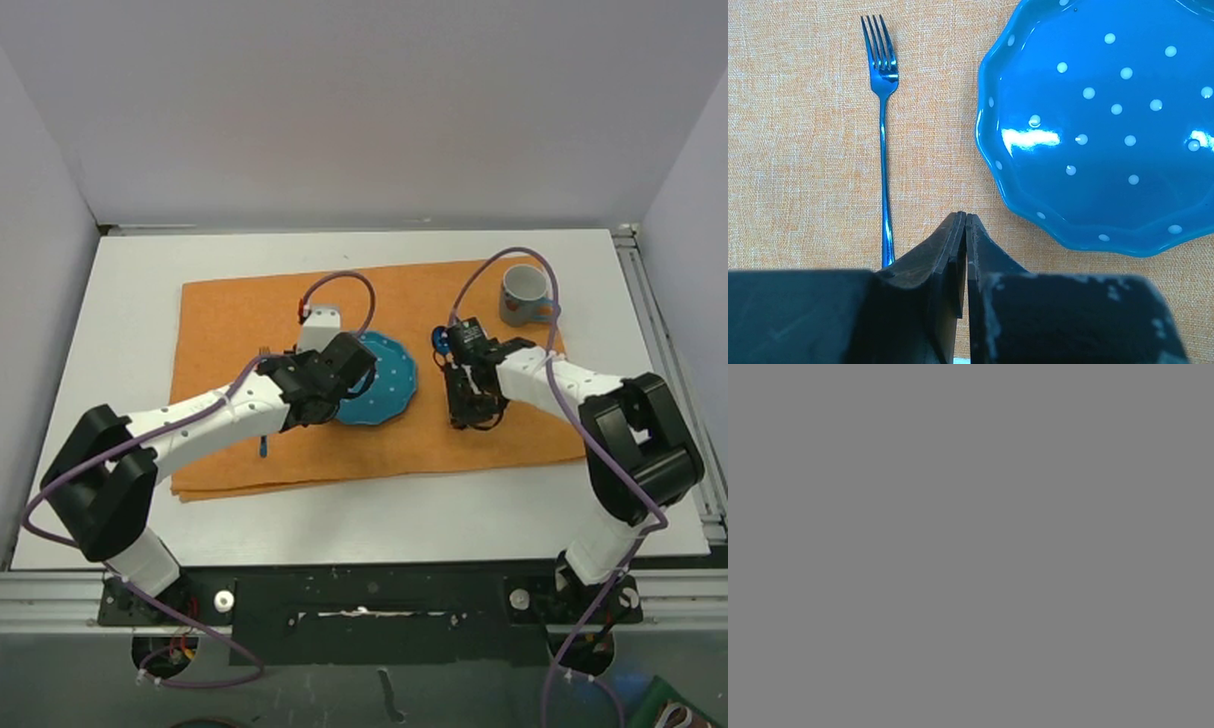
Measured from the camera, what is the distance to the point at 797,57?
0.818 feet

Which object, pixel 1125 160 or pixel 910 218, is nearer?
pixel 1125 160

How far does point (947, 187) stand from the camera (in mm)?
238

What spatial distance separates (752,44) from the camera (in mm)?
253

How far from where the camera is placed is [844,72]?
0.244 meters

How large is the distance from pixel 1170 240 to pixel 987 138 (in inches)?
5.59

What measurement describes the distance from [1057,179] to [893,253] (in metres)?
0.147

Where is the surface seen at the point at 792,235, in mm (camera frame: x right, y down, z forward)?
(-158, 44, 256)

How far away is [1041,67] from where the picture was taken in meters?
0.215

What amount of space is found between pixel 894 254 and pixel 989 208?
91 millimetres

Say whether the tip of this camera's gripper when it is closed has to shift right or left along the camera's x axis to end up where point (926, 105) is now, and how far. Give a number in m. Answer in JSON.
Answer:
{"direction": "left", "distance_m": 0.034}

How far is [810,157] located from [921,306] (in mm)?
246

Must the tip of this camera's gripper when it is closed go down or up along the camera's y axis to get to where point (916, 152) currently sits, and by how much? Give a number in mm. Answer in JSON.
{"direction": "up", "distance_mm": 43}

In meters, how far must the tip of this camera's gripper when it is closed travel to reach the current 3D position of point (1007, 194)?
0.068

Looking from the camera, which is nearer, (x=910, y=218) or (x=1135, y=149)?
(x=1135, y=149)

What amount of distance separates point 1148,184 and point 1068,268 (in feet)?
0.279

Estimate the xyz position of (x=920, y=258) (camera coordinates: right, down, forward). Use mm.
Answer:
(-16, 22, 86)

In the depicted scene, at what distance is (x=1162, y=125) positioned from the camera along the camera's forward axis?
0.668ft

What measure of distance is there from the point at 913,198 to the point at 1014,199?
0.279ft

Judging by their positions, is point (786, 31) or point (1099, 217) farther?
point (786, 31)

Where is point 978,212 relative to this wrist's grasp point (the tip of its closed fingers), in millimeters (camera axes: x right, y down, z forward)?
(8, 6, 86)

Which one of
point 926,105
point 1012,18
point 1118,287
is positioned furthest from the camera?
point 926,105

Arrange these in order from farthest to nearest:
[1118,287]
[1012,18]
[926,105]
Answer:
[926,105], [1012,18], [1118,287]

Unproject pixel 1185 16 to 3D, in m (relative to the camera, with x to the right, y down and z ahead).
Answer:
(0.140, -0.112, 0.195)

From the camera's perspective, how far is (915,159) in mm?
242

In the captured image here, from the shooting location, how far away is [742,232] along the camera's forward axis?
0.259 meters

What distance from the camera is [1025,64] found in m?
0.216
